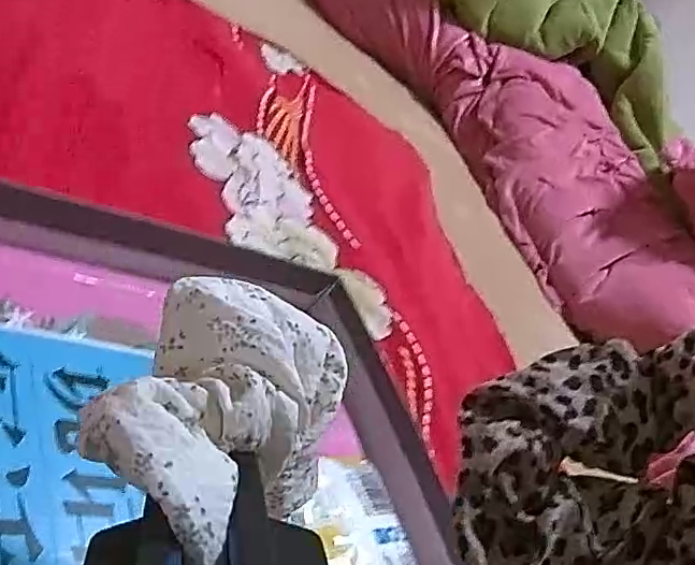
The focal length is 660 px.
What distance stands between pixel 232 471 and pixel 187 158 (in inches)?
12.95

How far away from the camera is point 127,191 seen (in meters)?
0.343

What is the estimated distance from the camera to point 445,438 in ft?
1.288

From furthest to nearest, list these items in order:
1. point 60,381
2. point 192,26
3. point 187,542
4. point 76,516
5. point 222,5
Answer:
1. point 222,5
2. point 192,26
3. point 60,381
4. point 76,516
5. point 187,542

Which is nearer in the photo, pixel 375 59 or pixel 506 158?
pixel 506 158

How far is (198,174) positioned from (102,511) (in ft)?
0.818

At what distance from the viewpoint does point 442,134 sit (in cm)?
99.0

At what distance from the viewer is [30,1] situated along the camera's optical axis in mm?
388

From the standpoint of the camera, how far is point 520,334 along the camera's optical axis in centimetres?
65.7

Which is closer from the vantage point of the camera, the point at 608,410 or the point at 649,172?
the point at 608,410

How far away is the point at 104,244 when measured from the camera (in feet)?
0.924

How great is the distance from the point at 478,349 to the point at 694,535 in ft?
1.157

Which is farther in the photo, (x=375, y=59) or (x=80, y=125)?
(x=375, y=59)

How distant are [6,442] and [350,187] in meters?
0.391

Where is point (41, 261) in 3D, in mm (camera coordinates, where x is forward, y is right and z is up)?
(262, -131, 10)

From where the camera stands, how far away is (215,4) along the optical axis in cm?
69.4

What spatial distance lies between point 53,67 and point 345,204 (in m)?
0.243

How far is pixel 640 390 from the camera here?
17.7 cm

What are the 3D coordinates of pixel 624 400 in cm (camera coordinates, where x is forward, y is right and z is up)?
(17.6, 8.1, -3.2)

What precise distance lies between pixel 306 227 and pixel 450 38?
0.691 m

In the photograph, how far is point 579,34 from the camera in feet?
3.437

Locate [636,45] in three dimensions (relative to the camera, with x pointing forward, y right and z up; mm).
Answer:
(1085, 551, 428)

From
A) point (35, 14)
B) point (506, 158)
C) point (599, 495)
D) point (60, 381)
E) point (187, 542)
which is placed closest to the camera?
point (187, 542)
